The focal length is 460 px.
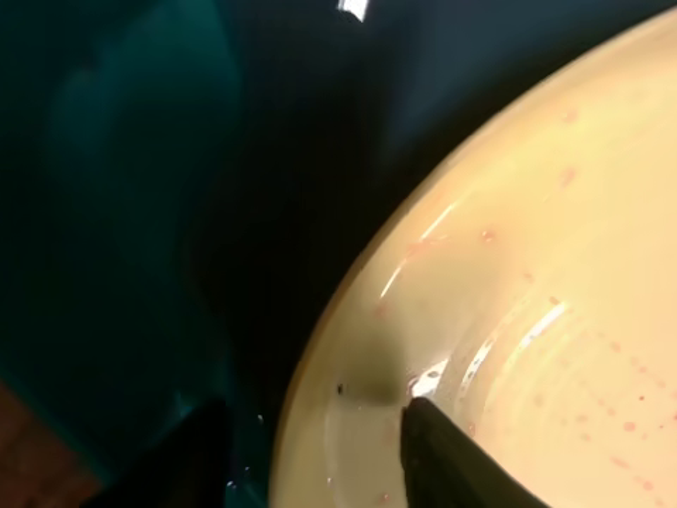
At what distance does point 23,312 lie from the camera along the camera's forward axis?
0.274 ft

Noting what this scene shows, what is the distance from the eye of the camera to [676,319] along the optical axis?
0.105 meters

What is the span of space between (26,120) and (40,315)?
3.6 cm

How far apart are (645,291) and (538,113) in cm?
4.8

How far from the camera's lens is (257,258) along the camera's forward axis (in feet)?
0.299

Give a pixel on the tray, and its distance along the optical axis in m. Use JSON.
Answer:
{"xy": [78, 212], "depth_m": 0.080}

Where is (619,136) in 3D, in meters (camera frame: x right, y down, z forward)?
(0.054, -0.023, 0.090)

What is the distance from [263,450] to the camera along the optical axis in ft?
0.344

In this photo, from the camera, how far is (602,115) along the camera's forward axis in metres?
0.089

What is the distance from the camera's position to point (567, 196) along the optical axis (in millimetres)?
93

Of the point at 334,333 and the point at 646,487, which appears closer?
the point at 334,333

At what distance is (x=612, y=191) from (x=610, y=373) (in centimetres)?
4.3

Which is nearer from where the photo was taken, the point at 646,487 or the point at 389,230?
the point at 389,230

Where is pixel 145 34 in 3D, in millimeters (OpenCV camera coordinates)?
(-31, -36, 73)

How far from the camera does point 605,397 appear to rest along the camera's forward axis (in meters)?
0.109

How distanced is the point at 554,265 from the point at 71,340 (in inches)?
3.91

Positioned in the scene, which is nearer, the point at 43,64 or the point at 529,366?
the point at 43,64

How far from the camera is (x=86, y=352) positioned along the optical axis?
0.089 m
